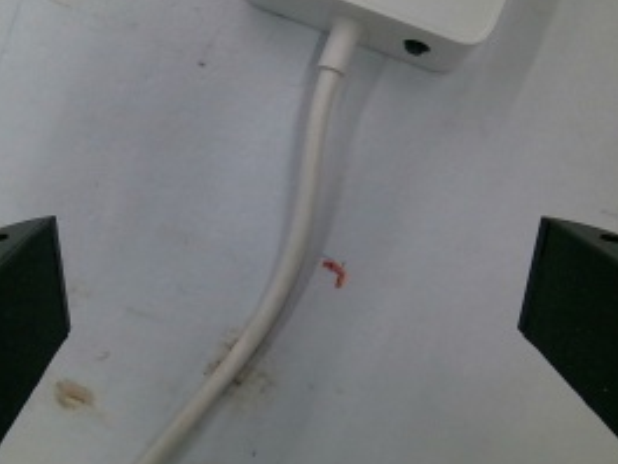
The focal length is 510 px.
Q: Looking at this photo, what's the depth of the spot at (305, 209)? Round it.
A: 18 cm
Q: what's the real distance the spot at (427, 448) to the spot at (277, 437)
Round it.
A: 6 cm
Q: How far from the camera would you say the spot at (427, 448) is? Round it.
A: 19 cm
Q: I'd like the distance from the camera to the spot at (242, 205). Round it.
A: 19 cm
